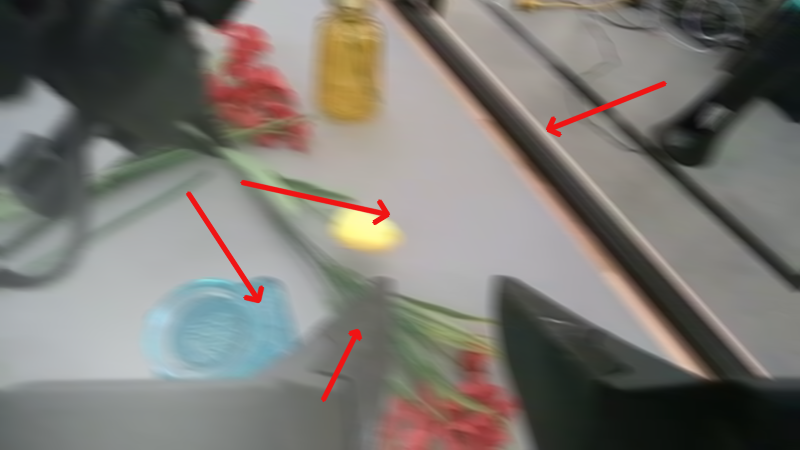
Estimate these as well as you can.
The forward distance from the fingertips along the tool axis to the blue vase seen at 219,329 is 5.5 centimetres.
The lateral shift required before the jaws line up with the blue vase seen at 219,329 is 9.3 centimetres to the left.
